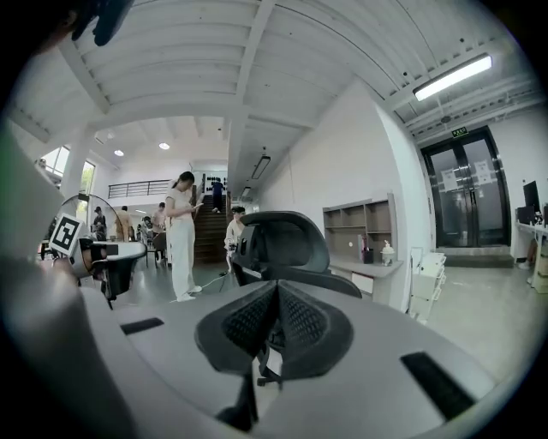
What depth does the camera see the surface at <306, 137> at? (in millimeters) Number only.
2063
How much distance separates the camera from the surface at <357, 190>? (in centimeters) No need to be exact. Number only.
127
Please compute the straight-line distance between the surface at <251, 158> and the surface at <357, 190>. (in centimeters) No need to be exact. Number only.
257
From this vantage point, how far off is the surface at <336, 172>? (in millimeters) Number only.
1534
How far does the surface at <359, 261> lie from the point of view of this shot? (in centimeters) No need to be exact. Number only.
108
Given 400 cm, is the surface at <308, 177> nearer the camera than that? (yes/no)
Yes
